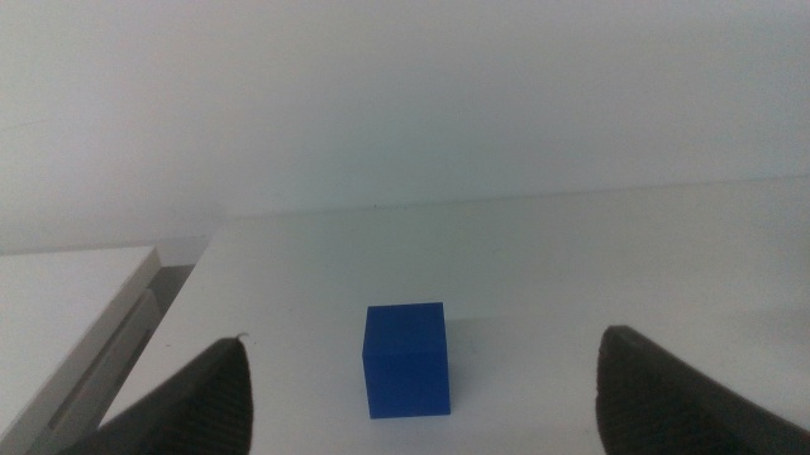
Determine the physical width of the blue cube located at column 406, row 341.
Looks like 4.9 centimeters.
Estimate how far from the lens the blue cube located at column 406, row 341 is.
34.4 centimeters from the camera.
